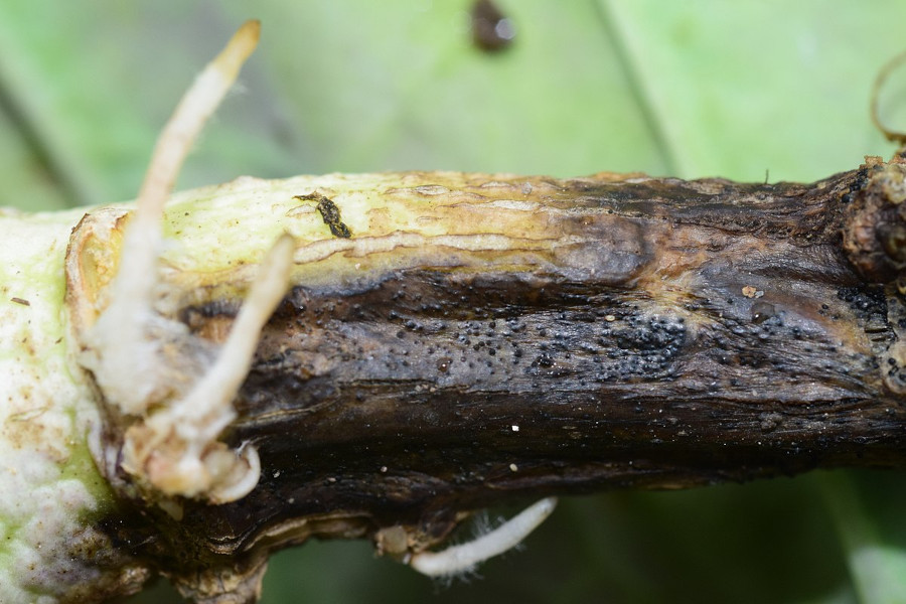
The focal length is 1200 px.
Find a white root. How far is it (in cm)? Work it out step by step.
Location: (154, 339)
Edge pixels: (174, 492), (243, 25)
Apparent size = √((243 − 174)² + (492 − 25)²) = 472 px
Actual size ≈ 1.3 cm
Distance = focal length × actual size ÷ apparent size = 1200 × 1.3 ÷ 472 = 3.3 cm
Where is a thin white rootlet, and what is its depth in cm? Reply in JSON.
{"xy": [484, 544], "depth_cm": 4.0}
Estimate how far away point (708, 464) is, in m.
0.038
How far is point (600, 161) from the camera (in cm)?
5.2
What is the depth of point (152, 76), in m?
0.052
